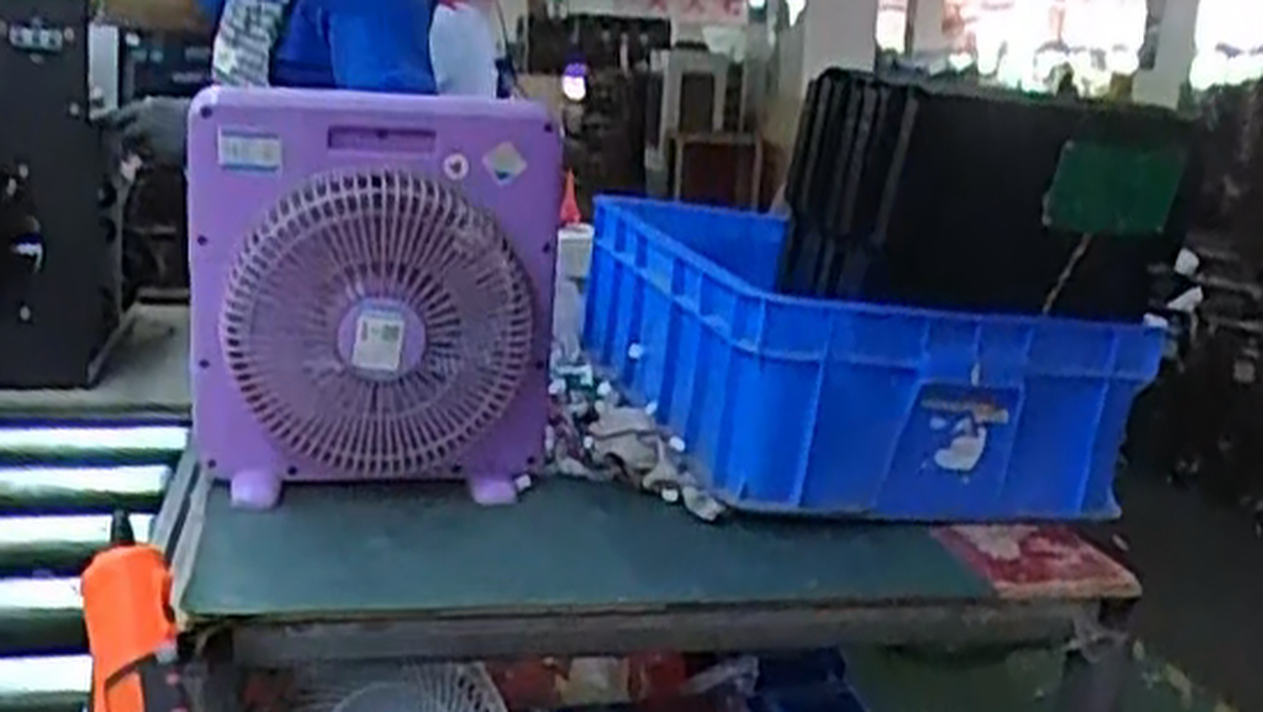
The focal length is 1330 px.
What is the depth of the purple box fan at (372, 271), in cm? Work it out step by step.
Edges: (272, 87), (272, 507)
Real size ≈ 36.3 cm
Apparent size = 507 - 87 = 420 px
Distance = focal length × real size / apparent size = 1330 × 36.3 / 420 = 114.9 cm
